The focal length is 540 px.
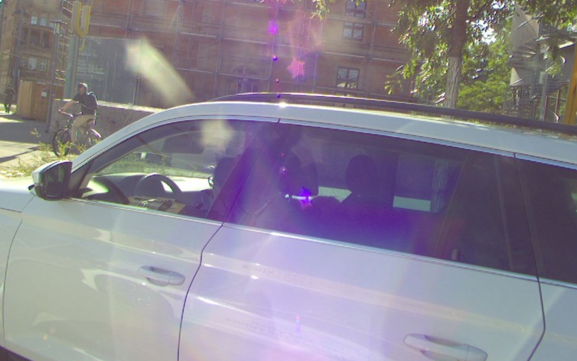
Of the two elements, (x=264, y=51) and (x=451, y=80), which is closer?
(x=451, y=80)

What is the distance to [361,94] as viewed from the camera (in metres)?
32.3

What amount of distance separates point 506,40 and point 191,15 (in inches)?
1167

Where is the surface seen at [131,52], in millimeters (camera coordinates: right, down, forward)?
(-7020, -5493, 23878)

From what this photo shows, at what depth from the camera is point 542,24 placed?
484 centimetres

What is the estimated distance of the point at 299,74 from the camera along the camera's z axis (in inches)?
1296

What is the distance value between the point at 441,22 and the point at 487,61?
0.73 meters

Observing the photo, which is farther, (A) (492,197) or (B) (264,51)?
(B) (264,51)

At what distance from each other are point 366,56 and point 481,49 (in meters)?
27.1

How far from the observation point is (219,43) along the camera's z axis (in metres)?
32.0

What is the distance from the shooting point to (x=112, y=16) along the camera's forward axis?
106 ft

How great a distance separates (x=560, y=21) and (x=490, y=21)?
2.14 feet

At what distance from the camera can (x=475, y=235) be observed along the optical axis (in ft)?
9.82

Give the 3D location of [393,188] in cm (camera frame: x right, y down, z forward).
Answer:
(36, 2, 187)

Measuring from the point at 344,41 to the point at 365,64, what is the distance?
1.88 meters

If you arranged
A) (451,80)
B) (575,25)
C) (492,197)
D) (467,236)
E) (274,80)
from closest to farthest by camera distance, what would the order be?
(492,197) < (467,236) < (575,25) < (451,80) < (274,80)

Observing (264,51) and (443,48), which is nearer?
(443,48)

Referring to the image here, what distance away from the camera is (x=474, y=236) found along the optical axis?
293 cm

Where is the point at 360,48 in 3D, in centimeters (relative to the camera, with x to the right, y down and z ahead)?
(438, -772, 3268)

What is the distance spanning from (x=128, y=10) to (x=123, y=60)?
10.2m

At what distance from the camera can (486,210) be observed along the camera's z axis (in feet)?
5.68

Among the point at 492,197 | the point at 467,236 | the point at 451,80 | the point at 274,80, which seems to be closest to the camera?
the point at 492,197

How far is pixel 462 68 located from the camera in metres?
4.70
